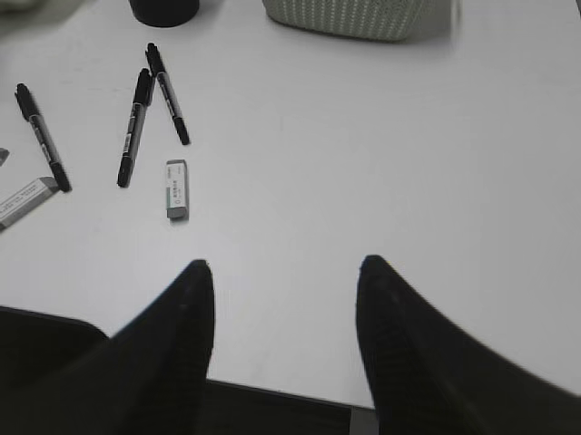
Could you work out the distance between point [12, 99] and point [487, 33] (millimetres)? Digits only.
486
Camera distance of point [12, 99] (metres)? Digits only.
0.419
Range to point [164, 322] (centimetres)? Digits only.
8.6
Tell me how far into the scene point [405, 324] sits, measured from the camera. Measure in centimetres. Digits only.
8.5
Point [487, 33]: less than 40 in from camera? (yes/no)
Yes.
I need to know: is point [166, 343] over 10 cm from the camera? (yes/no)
No.
